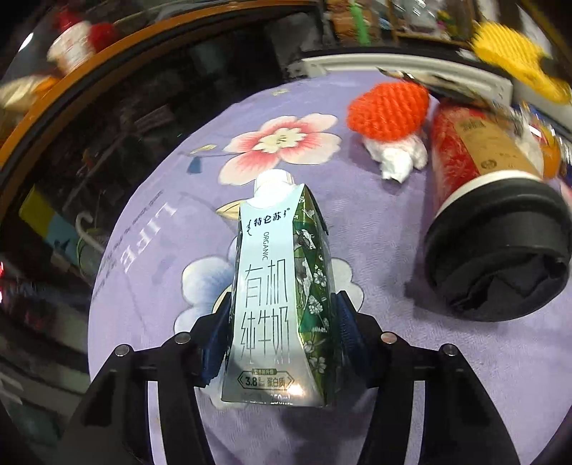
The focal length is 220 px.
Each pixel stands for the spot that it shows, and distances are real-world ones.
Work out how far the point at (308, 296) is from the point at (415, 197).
Measured point to point, the point at (308, 296) and the point at (415, 197) are 127 mm apart.
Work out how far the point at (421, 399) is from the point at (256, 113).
Measured point to point, the point at (421, 399) and the point at (256, 113) are 426 mm apart.
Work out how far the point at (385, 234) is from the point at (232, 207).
Measured point to point, the point at (385, 234) and the point at (232, 207) are 141 mm apart.
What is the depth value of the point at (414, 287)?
The point at (414, 287) appears at a camera distance of 117 mm.
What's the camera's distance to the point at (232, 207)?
In camera coordinates, the point at (232, 207) has a depth of 208 mm.
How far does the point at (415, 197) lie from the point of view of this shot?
The camera is separated from the point at (415, 197) by 152 mm.
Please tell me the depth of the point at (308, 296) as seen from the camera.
Seen from the camera, the point at (308, 296) lies at a depth of 87 mm.
